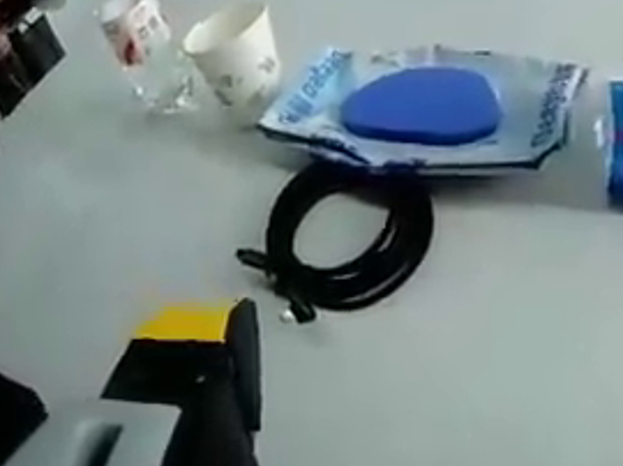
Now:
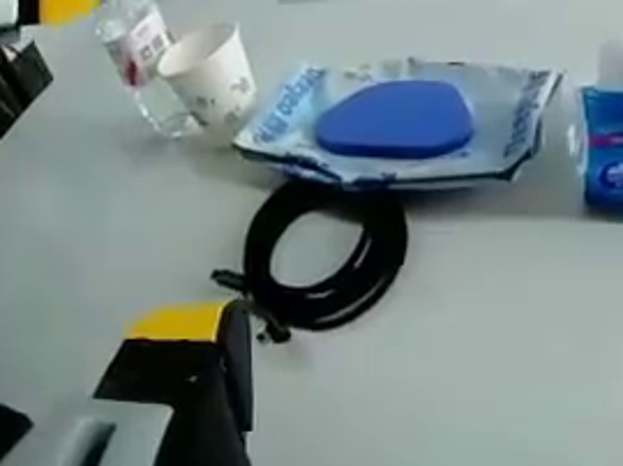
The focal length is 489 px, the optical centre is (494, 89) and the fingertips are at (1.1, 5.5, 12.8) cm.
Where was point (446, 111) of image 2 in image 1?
[474, 99]
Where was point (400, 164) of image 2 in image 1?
[428, 150]
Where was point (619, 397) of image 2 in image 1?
out of view
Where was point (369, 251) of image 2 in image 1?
[394, 235]
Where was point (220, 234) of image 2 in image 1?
[243, 213]
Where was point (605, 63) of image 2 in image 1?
out of view
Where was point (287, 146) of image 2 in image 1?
[312, 128]
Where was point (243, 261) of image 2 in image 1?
[266, 241]
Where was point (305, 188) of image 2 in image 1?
[331, 170]
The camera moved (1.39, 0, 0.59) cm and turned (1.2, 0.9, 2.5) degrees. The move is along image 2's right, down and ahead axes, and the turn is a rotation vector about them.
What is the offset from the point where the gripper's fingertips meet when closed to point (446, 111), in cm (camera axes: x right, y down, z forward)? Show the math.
In image 1: (474, 99)
Lens distortion: small
With the camera's turn undone = (474, 99) rotated by (-1.2, -0.9, -2.5) degrees = (467, 110)
Parallax in x = 467 - 446 = 21 px
Pixels from centre = 467 - 494 = -27 px
Depth = (focal length * move right - pixels from centre * move ahead) / parallax = (489 * 1.39 - (-27) * 0.59) / 21 = (679.71 - (-15.93)) / 21 = 695.64 / 21 = 33.1 cm
Right of the camera = (x - centre x) * depth / focal length = (446 - 494) * 33.1 / 489 = -3.2 cm
Down from the camera = (y - centre y) * depth / focal length = (111 - 89) * 33.1 / 489 = 1.5 cm
From the fingertips = (right, down, depth) - fingertips = (-3.2, 1.5, 33.1) - (1.1, 5.5, 12.8) = (-4.3, -4.0, 20.3) cm
If I closed now, would that point be between the fingertips? no
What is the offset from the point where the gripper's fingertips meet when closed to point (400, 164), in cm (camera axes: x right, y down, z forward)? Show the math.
In image 1: (428, 150)
Lens distortion: small
With the camera's turn undone = (428, 150) rotated by (-1.2, -0.9, -2.5) degrees = (423, 164)
Parallax in x = 423 - 400 = 23 px
Pixels from centre = 423 - 494 = -71 px
Depth = (focal length * move right - pixels from centre * move ahead) / parallax = (489 * 1.39 - (-71) * 0.59) / 23 = (679.71 - (-41.89)) / 23 = 721.6 / 23 = 31.4 cm
Right of the camera: about -6.2 cm
Down from the camera: about 5.0 cm
From the fingertips = (right, down, depth) - fingertips = (-6.2, 5.0, 31.4) - (1.1, 5.5, 12.8) = (-7.3, -0.5, 18.6) cm
If I closed now, would that point be between the fingertips? no
